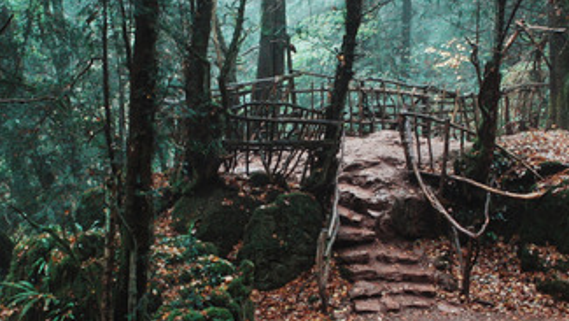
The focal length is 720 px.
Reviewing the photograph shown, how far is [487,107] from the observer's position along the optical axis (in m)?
10.1

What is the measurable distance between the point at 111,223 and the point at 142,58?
149 cm

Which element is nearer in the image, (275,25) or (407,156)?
(407,156)

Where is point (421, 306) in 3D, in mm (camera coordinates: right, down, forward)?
(1666, 1777, 8908)

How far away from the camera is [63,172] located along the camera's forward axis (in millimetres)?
10357

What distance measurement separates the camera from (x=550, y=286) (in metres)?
9.30

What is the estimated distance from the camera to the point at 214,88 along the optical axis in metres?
12.5

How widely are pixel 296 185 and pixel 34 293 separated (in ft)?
15.3

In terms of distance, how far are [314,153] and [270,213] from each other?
1.36 metres

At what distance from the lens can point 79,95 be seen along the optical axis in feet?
31.0

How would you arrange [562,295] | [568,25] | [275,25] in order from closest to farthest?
[562,295] < [568,25] < [275,25]

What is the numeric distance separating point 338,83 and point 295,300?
10.6 feet

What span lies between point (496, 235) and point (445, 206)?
841mm

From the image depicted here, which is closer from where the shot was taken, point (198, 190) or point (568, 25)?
point (198, 190)

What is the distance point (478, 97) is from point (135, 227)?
18.5ft

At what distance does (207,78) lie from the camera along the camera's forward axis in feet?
32.8

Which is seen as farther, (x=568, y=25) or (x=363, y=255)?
(x=568, y=25)

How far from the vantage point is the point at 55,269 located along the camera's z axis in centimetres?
729

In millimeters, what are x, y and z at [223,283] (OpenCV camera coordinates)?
(-659, 1306, 7692)

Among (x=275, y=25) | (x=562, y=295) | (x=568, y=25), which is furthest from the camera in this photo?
(x=275, y=25)

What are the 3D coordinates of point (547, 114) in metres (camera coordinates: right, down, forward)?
(5.30, -0.93, 14.70)

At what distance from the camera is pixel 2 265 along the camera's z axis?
11023 mm

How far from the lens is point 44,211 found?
1039 cm
